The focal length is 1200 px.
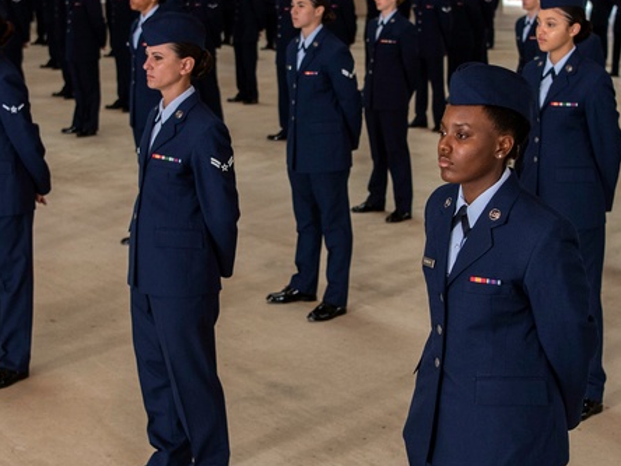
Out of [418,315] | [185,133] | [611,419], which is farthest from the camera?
[418,315]

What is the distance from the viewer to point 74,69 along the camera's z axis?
1300 centimetres

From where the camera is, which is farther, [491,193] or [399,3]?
[399,3]

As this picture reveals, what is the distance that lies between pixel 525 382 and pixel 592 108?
8.94 ft

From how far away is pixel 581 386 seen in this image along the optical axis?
2.94 meters

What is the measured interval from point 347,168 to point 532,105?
4.12 m

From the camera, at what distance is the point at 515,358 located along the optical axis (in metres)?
2.88

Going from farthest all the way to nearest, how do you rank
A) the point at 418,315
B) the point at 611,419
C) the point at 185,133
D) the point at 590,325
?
1. the point at 418,315
2. the point at 611,419
3. the point at 185,133
4. the point at 590,325

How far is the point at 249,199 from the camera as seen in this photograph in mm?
10200

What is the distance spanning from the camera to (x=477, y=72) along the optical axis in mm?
2876

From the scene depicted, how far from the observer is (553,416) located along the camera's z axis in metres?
2.93

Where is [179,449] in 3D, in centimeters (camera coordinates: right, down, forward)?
(-51, 84, 466)

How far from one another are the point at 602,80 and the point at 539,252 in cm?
277

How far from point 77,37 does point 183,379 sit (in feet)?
29.6

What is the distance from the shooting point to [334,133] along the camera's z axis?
22.7 feet

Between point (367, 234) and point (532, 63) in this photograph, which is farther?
point (367, 234)

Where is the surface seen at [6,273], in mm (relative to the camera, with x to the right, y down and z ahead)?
(-1441, 191, 5695)

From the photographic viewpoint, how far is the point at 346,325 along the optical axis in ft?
22.2

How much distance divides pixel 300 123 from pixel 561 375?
4.24 metres

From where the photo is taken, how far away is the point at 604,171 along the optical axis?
538 cm

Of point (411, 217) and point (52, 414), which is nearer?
point (52, 414)

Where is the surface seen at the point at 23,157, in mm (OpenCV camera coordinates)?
(-1335, -352, 5568)

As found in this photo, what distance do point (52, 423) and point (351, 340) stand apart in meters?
1.81
